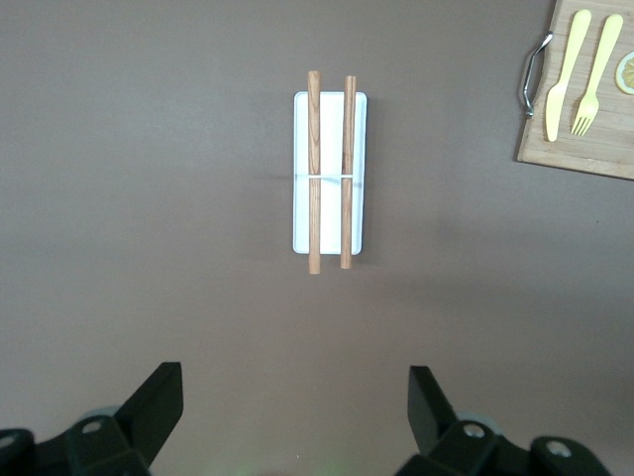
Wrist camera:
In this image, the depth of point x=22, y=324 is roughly 64.6 centimeters.
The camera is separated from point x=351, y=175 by 50.2 centimeters.
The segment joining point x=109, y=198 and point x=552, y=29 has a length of 70.2 centimeters.
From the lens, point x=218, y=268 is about 61.9 centimeters away.
